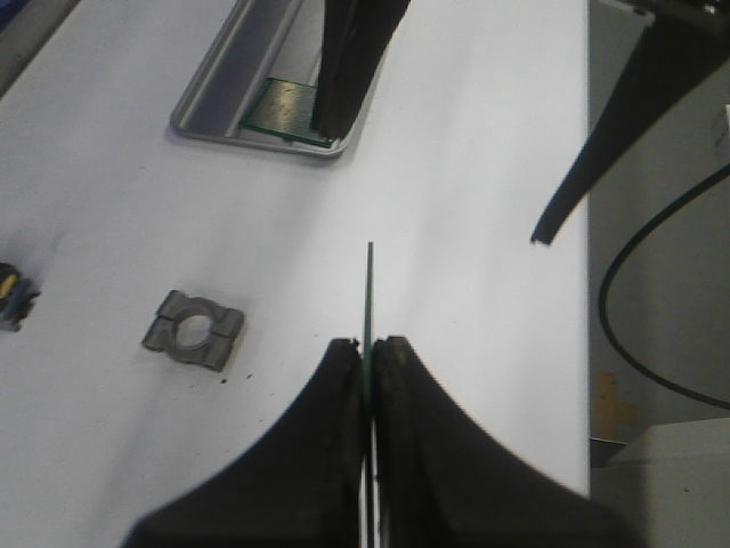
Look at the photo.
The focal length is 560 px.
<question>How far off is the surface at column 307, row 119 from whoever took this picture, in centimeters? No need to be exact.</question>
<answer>about 45 cm</answer>
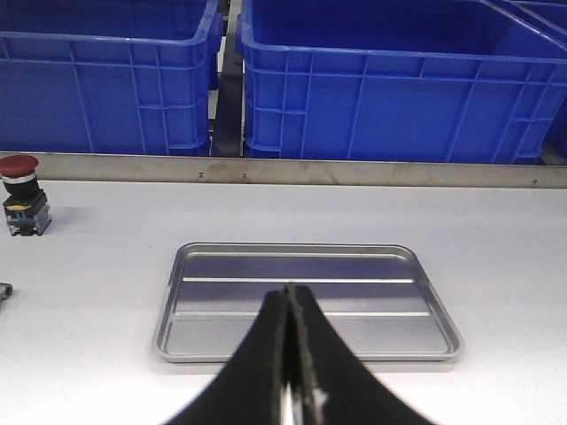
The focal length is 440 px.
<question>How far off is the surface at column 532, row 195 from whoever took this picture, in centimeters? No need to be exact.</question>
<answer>about 60 cm</answer>
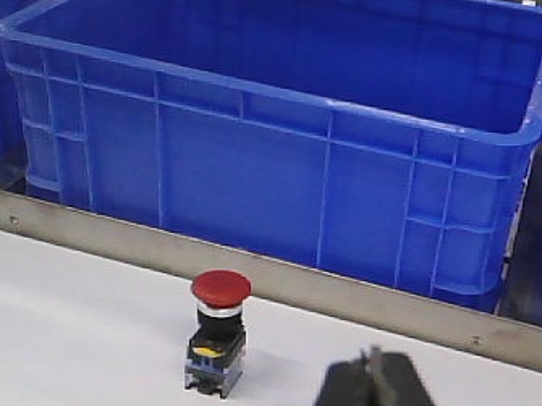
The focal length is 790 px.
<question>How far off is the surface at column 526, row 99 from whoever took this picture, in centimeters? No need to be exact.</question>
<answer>about 81 cm</answer>
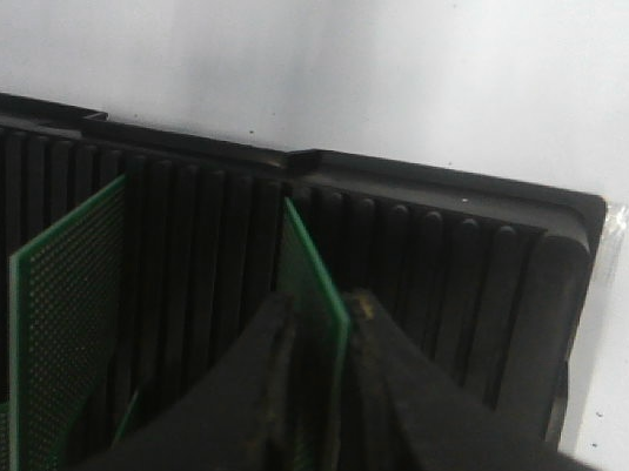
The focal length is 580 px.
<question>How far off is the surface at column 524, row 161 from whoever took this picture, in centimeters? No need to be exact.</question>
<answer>about 18 cm</answer>
